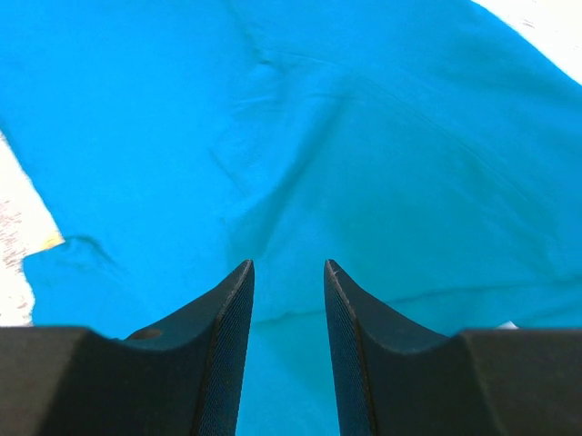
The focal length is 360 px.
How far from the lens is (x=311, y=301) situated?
0.229 m

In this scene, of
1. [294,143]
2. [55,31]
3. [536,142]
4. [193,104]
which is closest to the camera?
[536,142]

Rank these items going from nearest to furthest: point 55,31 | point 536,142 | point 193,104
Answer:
point 536,142
point 193,104
point 55,31

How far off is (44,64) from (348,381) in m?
0.351

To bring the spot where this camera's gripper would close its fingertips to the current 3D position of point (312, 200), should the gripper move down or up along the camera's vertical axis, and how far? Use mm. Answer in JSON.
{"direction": "up", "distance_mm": 33}

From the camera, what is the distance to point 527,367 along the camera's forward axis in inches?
1.23

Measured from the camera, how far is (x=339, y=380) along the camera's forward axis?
10.0 cm

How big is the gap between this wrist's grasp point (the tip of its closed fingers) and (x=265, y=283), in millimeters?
95

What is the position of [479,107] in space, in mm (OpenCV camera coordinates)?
(101, -62, 190)

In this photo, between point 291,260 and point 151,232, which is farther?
point 151,232

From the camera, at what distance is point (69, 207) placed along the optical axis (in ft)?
0.964

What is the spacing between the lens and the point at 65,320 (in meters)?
0.300

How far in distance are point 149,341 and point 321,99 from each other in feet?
0.604

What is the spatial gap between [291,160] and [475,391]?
0.204 m

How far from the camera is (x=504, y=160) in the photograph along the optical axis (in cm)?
18.6

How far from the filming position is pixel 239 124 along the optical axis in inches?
9.50

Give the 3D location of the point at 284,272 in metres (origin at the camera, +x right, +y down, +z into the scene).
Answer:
(-0.005, 0.033, 0.235)

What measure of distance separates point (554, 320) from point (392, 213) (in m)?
0.100

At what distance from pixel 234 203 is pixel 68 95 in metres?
0.176

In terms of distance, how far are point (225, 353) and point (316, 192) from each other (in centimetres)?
15.0

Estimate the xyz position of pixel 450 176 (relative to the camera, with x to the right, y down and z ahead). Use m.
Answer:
(0.088, -0.025, 0.197)

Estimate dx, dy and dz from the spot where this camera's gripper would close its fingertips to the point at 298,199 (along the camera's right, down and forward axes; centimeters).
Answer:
(0.6, -3.4, 7.9)

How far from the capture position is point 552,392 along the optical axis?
0.098 feet

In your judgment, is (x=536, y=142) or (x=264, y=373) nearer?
(x=536, y=142)

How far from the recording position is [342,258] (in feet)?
0.722

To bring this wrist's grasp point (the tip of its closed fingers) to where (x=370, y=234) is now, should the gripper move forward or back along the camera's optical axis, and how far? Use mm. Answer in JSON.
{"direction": "forward", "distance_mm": 64}
